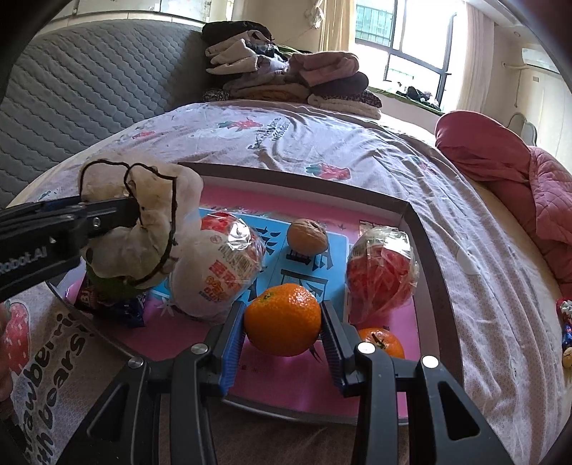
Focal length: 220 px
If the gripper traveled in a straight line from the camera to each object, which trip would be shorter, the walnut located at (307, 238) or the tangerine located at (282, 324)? the tangerine
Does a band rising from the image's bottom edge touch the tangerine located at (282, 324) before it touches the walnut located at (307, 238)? yes
